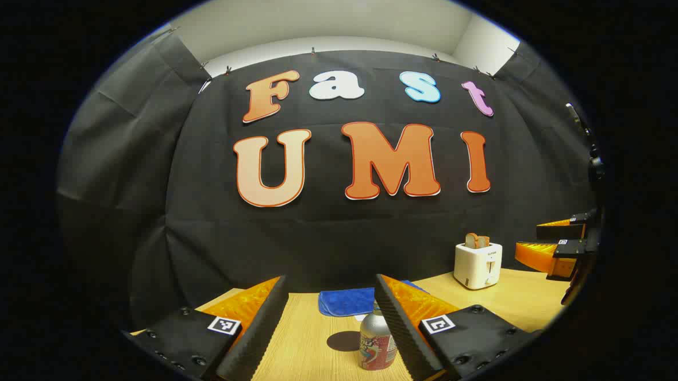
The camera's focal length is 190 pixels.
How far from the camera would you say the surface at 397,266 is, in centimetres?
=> 51.1 cm
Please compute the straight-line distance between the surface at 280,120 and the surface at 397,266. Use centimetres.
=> 65.2 cm
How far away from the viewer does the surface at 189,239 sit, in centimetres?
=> 46.0 cm
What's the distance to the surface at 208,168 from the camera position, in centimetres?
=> 50.4 cm
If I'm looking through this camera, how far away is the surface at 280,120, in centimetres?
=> 54.1 cm
